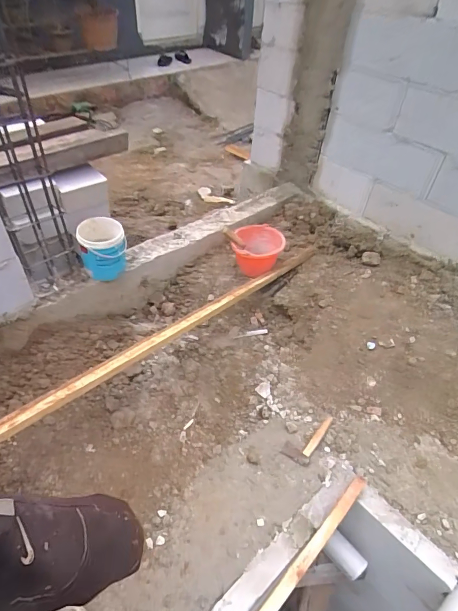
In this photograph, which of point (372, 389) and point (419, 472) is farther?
point (372, 389)

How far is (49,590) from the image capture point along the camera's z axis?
492 millimetres

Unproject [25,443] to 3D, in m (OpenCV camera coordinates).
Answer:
(-0.641, 0.435, 1.182)

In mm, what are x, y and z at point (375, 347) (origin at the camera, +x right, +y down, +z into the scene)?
(577, 172, 1554)

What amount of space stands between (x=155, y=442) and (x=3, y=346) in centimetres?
65.8

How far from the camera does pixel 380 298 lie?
66.05 inches

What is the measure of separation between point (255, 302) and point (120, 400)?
0.702m

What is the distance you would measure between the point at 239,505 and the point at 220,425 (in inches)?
10.95

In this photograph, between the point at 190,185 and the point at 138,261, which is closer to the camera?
the point at 138,261

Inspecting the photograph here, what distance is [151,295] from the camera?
5.709 ft

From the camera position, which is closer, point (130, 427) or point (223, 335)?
point (130, 427)

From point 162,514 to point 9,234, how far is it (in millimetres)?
996

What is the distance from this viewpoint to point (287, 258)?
1853 millimetres

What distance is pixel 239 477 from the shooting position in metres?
1.254

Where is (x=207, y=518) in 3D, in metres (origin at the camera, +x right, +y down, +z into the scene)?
(-0.068, 0.660, 1.157)

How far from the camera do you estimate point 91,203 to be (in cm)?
154.0

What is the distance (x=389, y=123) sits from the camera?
179.0cm

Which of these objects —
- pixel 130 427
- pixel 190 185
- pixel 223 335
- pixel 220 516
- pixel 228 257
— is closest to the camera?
pixel 220 516

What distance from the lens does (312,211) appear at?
2.064 m

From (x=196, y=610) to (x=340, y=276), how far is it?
1.371 m

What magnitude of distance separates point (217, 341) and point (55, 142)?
957mm

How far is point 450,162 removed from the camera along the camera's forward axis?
1.708m

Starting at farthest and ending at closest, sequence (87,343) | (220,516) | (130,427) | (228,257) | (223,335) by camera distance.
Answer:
(228,257) → (223,335) → (87,343) → (130,427) → (220,516)
